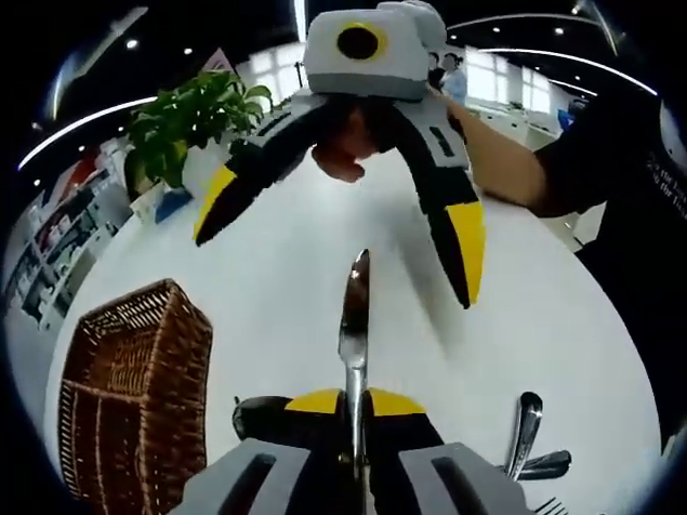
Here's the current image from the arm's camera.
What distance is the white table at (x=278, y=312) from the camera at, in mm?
167
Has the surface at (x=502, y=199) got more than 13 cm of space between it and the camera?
yes
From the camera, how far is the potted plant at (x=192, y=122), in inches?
12.6
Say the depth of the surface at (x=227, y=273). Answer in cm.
21.6
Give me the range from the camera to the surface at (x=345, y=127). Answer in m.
0.155
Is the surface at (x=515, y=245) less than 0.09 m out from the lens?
no
